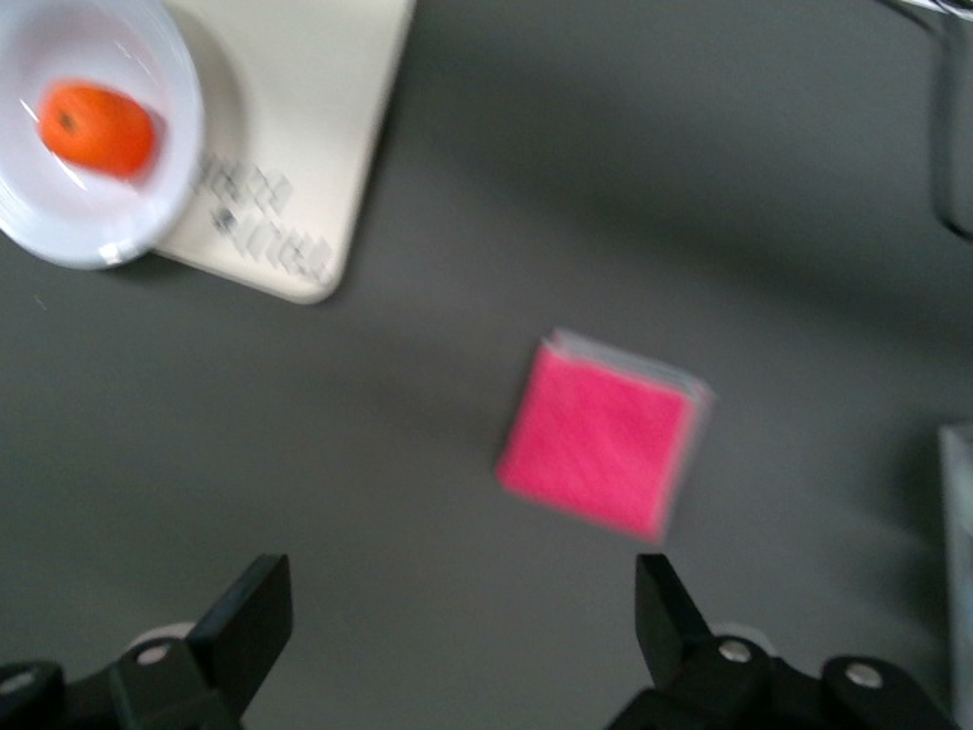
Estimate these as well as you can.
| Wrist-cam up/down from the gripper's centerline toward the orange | up |
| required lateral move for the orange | left |
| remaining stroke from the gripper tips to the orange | 279 mm |
